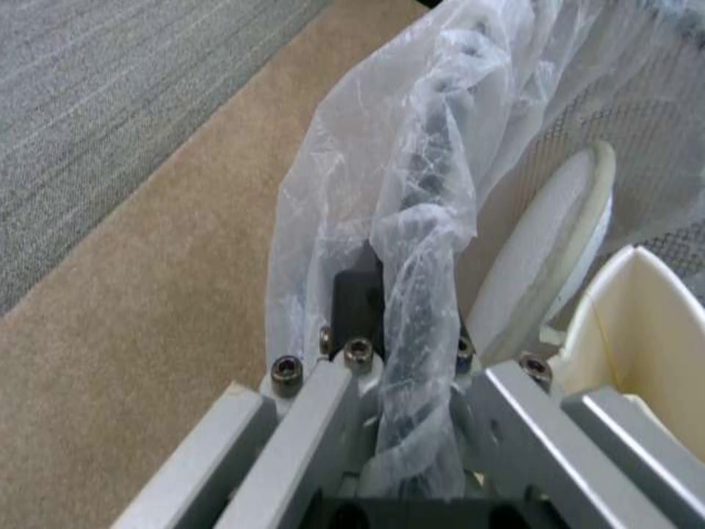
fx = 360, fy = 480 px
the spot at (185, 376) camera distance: 39.7 cm.
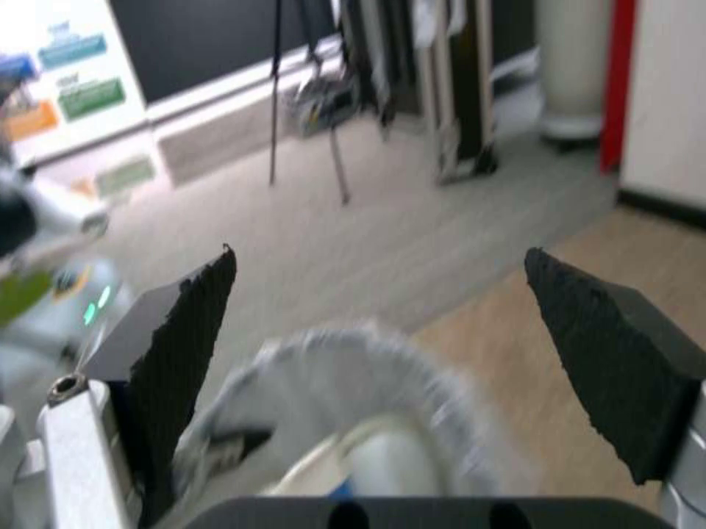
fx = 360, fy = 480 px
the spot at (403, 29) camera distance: 172.4 cm.
